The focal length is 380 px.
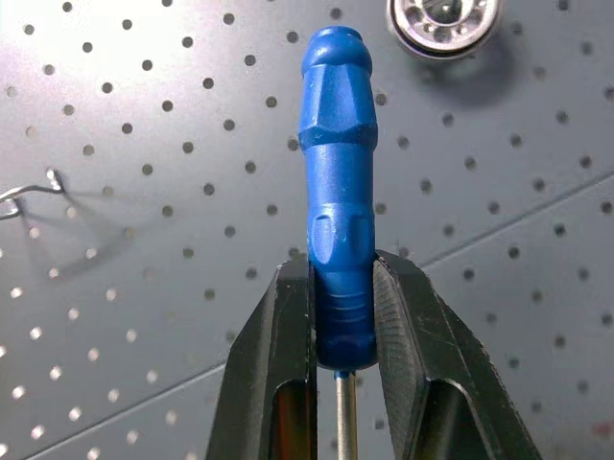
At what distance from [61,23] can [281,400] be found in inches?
9.57

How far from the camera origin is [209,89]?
204 millimetres

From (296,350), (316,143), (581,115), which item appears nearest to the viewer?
(296,350)

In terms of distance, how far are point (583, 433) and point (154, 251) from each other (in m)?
0.24

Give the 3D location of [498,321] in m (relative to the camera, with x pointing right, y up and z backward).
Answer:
(0.100, -0.046, -0.195)

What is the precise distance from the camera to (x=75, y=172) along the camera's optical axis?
207 millimetres

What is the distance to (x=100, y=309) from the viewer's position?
0.21 meters

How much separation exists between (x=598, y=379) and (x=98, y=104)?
30.2 centimetres

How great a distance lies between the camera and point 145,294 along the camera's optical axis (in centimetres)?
20.6

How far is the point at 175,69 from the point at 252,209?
0.288 feet

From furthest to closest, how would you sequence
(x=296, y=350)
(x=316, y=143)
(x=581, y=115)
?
(x=581, y=115) > (x=316, y=143) > (x=296, y=350)

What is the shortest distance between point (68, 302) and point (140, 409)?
0.234 feet

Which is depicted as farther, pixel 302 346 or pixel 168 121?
pixel 168 121

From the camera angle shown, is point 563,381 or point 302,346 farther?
point 563,381

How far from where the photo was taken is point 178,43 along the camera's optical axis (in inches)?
8.06

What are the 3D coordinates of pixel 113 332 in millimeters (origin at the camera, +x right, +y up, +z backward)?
(-105, -55, -207)

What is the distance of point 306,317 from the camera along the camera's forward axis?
0.232ft

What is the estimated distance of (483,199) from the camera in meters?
0.20

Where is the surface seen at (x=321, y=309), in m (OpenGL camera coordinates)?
(0.004, -0.019, -0.093)

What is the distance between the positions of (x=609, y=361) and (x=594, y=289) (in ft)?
0.12

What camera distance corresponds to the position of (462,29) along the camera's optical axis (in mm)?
180

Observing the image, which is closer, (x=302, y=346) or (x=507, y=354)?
(x=302, y=346)

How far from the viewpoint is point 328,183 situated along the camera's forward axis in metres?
0.10
